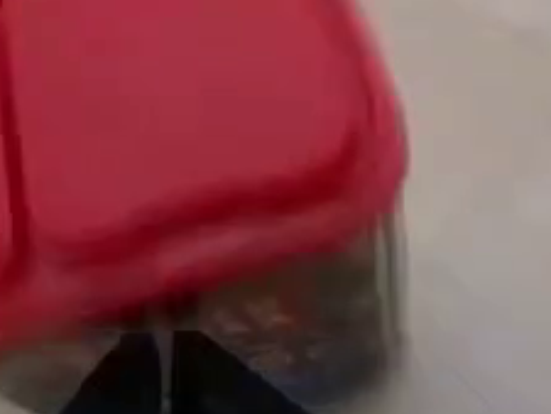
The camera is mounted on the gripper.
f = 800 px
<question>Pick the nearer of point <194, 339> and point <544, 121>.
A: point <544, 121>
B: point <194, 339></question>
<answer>B</answer>
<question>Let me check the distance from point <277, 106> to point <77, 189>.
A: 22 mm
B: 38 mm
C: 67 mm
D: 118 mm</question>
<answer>A</answer>
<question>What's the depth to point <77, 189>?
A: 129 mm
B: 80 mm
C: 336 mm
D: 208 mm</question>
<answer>B</answer>
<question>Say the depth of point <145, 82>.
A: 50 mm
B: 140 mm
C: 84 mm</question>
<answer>C</answer>
